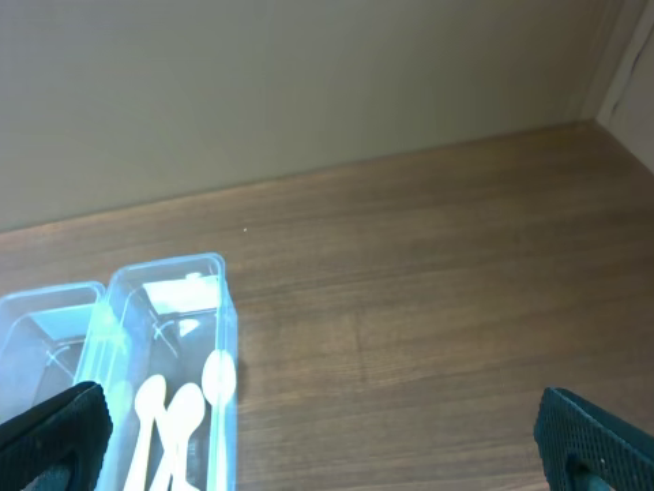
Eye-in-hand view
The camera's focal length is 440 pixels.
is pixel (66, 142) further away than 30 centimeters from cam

Yes

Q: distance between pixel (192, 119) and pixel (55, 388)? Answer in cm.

38.9

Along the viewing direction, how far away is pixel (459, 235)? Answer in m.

0.613

